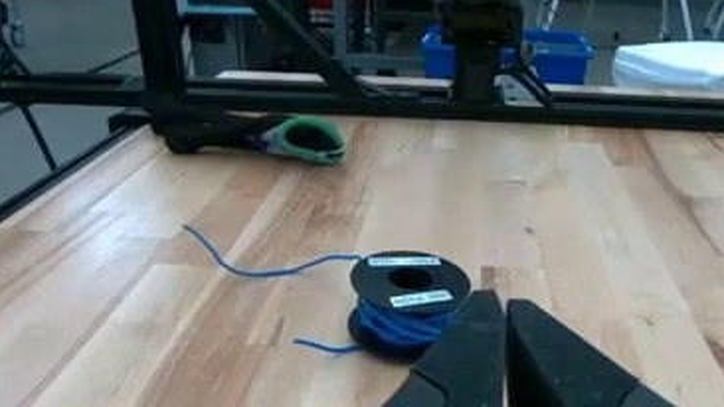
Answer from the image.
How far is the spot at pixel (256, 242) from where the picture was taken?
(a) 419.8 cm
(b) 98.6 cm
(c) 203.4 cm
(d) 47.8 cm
d
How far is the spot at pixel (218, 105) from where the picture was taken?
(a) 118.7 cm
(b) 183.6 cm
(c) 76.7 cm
c
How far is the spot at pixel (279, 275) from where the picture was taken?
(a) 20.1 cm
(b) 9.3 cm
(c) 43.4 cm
c
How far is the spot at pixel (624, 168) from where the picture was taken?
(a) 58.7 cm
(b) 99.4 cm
a
